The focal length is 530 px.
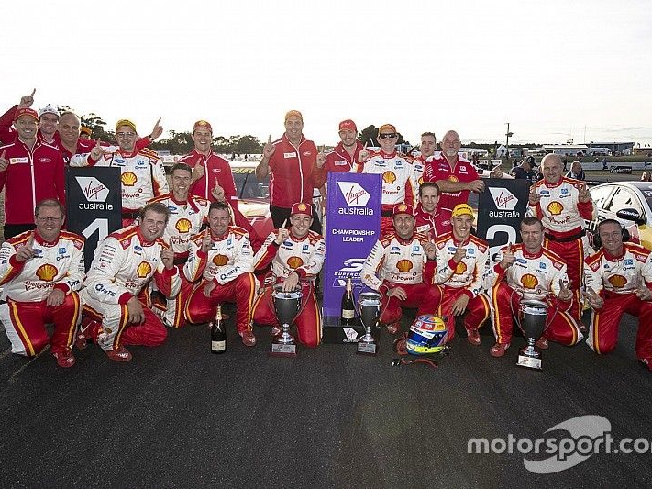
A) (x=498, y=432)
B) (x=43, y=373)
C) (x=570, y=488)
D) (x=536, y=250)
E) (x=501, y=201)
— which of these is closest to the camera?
(x=570, y=488)

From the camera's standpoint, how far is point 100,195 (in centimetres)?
569

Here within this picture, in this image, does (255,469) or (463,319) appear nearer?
(255,469)

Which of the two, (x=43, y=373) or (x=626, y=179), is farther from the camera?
(x=626, y=179)

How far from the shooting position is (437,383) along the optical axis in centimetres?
436

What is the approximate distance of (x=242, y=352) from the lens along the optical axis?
5.04 metres

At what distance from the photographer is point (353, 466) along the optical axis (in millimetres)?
3123

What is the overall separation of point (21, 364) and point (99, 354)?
63 centimetres

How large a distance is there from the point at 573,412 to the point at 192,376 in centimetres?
299

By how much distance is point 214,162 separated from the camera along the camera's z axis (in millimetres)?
6508

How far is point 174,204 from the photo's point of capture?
584 cm

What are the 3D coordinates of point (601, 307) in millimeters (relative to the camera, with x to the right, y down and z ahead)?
(2618, 602, 5069)

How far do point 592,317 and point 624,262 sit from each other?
0.61 m

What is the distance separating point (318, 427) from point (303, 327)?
1.76 meters

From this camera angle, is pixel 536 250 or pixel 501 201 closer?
pixel 536 250

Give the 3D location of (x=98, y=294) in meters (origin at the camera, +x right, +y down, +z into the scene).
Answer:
(-2.01, 0.44, 4.66)

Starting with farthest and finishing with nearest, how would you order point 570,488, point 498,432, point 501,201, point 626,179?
point 626,179 → point 501,201 → point 498,432 → point 570,488

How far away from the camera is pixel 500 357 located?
5.07 m

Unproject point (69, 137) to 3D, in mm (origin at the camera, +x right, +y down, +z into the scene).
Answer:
(-3005, -1256, 6162)

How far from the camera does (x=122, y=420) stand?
363 cm

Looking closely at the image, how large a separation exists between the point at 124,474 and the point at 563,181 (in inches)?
218

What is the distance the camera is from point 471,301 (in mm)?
5420

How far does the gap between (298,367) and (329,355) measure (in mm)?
428
